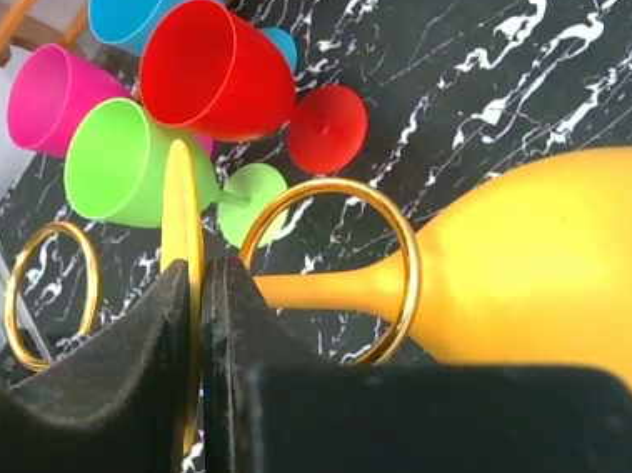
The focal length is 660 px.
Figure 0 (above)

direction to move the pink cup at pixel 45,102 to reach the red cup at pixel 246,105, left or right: right
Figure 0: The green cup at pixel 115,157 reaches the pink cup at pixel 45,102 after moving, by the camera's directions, 6.9 centimetres to the left, 4.9 centimetres up and 6.1 centimetres forward.
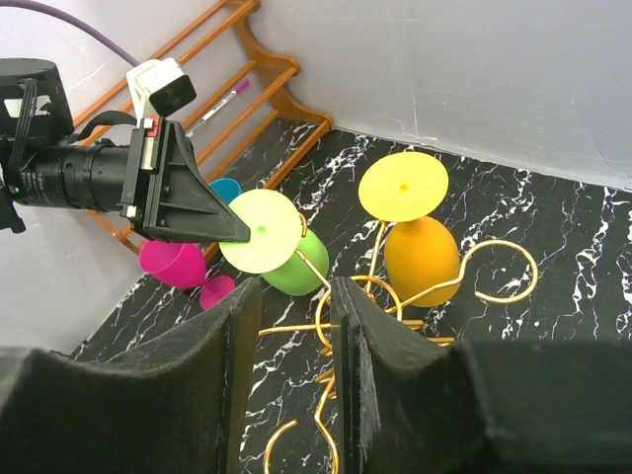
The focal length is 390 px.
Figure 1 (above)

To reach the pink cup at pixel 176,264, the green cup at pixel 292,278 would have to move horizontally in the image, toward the left.
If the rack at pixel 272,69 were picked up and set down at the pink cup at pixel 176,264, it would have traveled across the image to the left.
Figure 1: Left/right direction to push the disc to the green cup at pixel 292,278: left.
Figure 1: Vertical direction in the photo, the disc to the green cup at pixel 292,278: down.
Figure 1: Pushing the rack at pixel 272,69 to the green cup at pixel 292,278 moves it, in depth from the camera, closer
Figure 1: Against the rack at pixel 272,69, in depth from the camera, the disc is closer.
